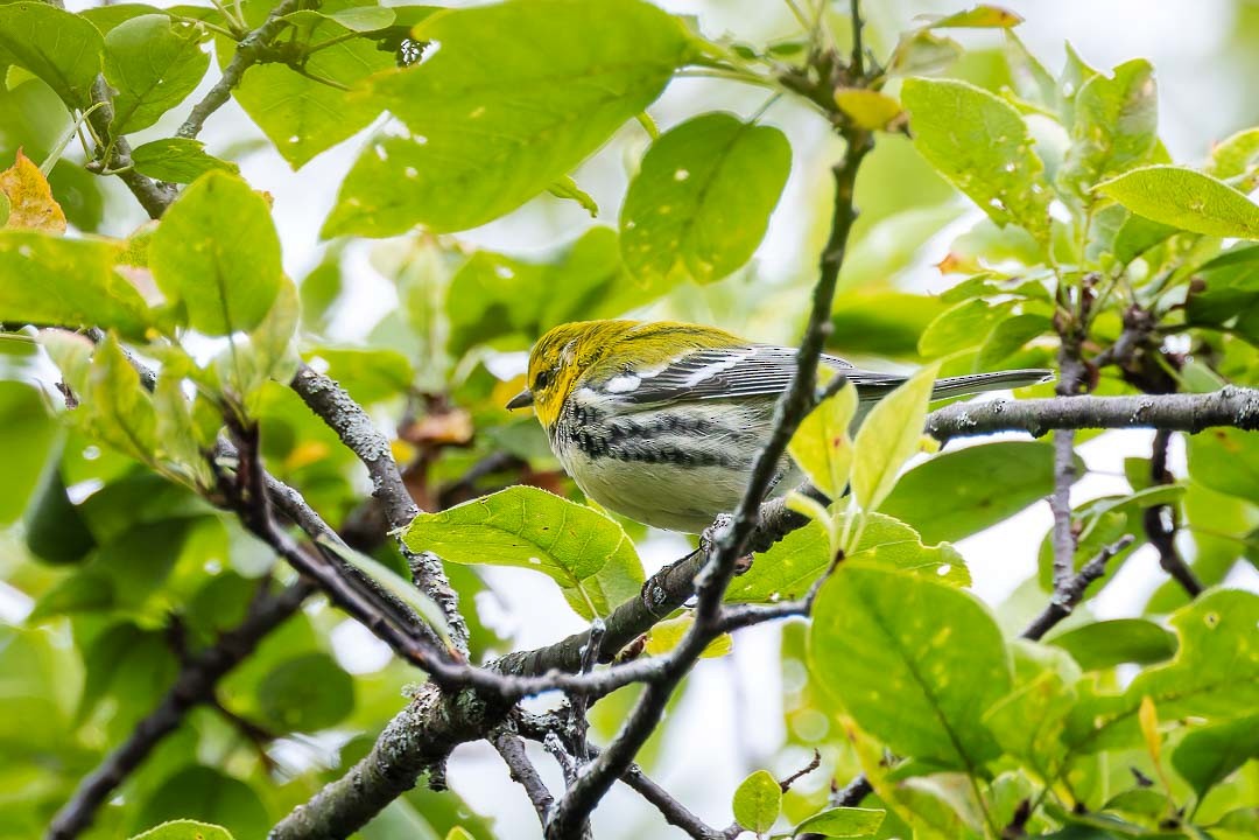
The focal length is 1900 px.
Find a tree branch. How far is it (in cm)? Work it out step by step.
Location: (729, 525)
Opposite edges: (578, 834), (855, 2)
Apparent span = √((855 − 578)² + (834 − 2)²) = 877 px
Physical span ≈ 16.3 cm
Distance = focal length × physical span / apparent span = 1900 × 16.3 / 877 = 35.3 cm
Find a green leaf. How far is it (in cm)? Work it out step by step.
Location: (536, 544)
Opposite edges: (421, 513), (640, 569)
Apparent span = √((640 − 421)² + (569 − 513)²) = 226 px
Physical span ≈ 5.0 cm
Distance = focal length × physical span / apparent span = 1900 × 5.0 / 226 = 42.0 cm
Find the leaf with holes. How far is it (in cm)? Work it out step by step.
Location: (817, 559)
Opposite edges: (732, 582), (956, 550)
Apparent span = √((956 − 732)² + (582 − 550)²) = 226 px
Physical span ≈ 5.2 cm
Distance = focal length × physical span / apparent span = 1900 × 5.2 / 226 = 43.7 cm
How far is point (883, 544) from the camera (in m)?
0.419
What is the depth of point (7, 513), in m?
0.597
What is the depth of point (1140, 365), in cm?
53.0
